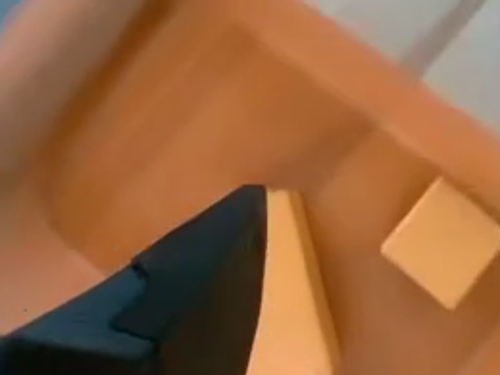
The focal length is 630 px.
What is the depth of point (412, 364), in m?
0.217
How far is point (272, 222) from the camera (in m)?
0.200
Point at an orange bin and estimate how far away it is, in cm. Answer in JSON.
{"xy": [166, 85], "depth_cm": 24.2}
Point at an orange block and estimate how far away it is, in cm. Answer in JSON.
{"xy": [443, 245], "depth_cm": 19.5}
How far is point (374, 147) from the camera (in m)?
0.232
